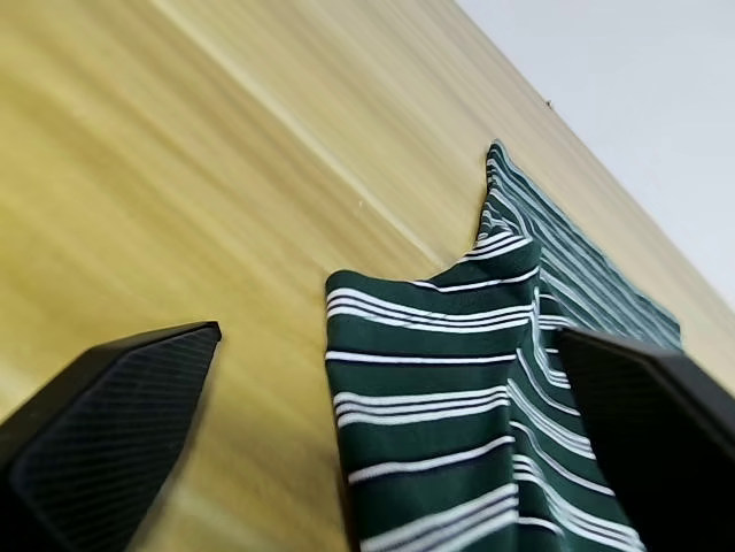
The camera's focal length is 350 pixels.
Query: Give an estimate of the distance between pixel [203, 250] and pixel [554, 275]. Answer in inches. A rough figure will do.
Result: 10 inches
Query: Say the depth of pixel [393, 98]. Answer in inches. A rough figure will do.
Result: 11 inches
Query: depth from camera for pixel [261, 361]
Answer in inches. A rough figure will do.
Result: 4 inches
